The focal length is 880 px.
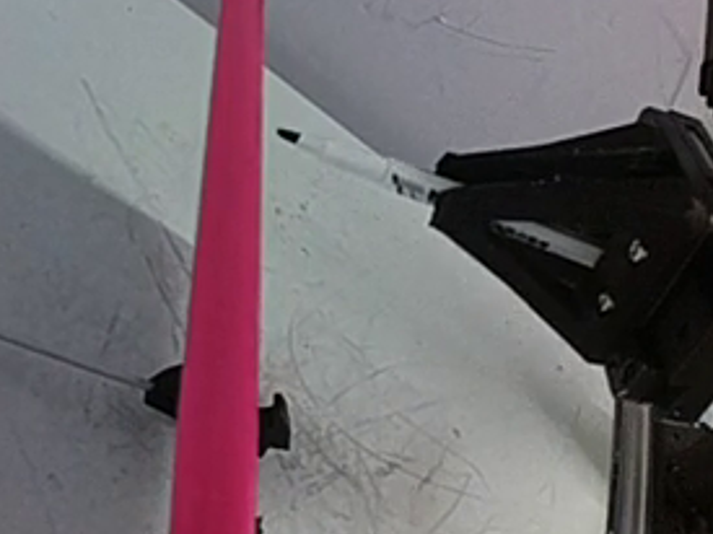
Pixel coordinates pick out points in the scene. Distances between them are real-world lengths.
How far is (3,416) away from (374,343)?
24.8 centimetres

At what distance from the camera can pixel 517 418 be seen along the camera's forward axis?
581 millimetres

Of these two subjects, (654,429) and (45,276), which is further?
(654,429)

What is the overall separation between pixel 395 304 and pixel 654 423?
228mm

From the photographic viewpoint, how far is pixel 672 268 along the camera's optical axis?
26.7 cm

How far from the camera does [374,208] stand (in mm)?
651

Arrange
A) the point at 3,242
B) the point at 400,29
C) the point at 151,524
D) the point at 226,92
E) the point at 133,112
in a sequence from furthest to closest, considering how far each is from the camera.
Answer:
the point at 400,29 > the point at 133,112 > the point at 3,242 > the point at 151,524 > the point at 226,92

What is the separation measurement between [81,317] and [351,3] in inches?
14.96

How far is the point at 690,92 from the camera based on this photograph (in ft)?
2.141

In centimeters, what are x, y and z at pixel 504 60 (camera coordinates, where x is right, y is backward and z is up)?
(11.9, -67.9, 15.9)

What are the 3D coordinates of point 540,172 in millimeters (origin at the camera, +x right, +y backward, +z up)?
(61, -287, 30)

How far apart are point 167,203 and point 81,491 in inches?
8.10

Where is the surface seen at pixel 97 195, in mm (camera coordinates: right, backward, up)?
(-145, -480, 39)

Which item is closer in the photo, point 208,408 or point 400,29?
point 208,408

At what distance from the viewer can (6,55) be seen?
0.510 m

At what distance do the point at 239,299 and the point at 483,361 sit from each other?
1.741ft

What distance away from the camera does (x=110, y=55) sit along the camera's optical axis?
0.577 meters

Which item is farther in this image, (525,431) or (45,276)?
(525,431)

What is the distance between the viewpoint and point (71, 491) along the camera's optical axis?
352mm

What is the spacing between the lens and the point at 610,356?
288 mm

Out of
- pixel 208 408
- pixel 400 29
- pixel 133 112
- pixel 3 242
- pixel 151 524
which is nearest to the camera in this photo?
pixel 208 408

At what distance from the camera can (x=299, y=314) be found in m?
0.520

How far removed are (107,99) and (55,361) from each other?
0.216m
